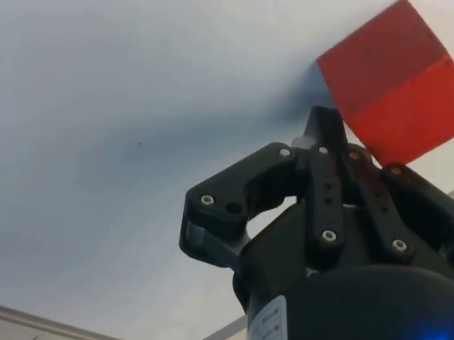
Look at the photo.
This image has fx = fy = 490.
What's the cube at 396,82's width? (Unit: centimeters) 5.1 cm
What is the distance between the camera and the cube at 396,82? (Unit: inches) 7.6 in
